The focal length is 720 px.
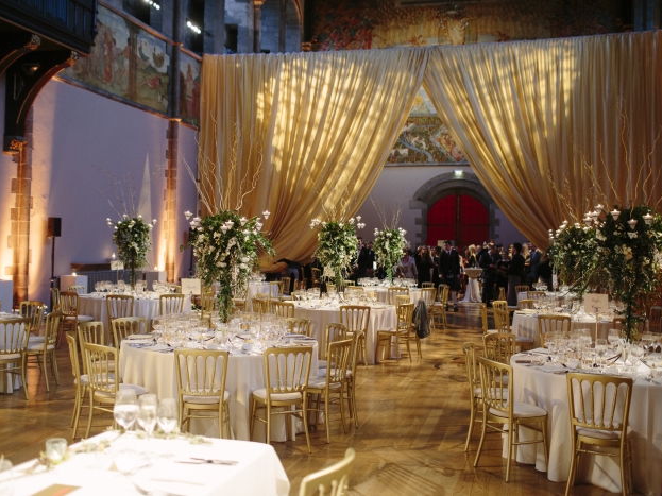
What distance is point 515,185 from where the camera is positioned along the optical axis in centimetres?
1451

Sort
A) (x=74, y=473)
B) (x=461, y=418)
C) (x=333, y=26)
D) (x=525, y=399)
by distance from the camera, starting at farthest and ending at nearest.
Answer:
(x=333, y=26), (x=461, y=418), (x=525, y=399), (x=74, y=473)

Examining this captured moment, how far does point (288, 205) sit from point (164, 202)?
2682mm

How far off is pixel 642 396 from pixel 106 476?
11.7 ft

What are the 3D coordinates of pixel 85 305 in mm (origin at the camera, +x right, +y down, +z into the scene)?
(-3398, 795, 9929)

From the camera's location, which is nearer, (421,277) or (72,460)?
(72,460)

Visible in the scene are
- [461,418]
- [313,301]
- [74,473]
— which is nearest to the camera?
[74,473]

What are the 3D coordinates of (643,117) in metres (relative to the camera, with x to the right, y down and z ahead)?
(6.15, -2.57, 14.04)

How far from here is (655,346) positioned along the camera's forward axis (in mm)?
5620

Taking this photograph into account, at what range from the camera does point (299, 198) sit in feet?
51.8

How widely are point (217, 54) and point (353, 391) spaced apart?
484 inches

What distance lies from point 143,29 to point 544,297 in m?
9.37

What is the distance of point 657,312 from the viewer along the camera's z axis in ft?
34.9

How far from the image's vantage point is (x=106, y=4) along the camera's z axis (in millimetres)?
13020

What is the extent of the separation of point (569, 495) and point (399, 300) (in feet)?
18.8

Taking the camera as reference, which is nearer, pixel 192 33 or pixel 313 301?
pixel 313 301

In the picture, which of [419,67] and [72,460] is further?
[419,67]

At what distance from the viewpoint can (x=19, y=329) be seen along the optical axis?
6.95 meters

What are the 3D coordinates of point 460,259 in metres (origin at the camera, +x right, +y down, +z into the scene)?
(3.22, 0.29, 17.76)

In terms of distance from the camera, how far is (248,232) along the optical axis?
653 centimetres

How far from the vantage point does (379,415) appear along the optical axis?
21.9 ft

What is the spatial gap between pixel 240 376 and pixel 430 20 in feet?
53.7

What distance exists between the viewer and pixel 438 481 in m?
4.89
